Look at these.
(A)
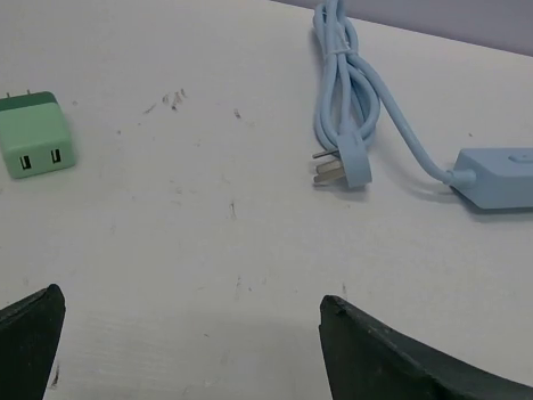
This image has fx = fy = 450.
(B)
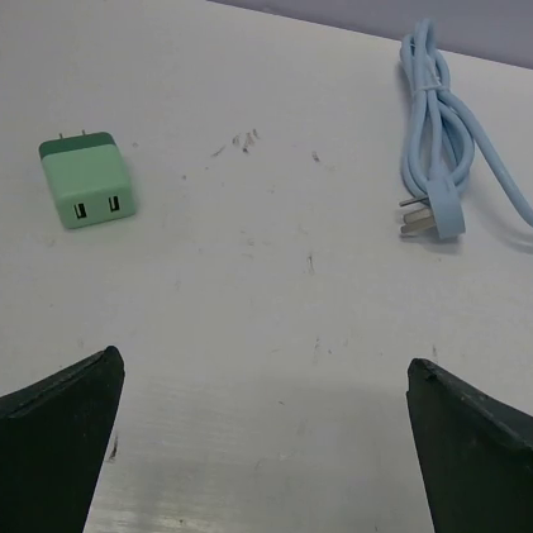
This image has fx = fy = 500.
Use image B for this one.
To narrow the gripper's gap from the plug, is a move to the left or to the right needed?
left
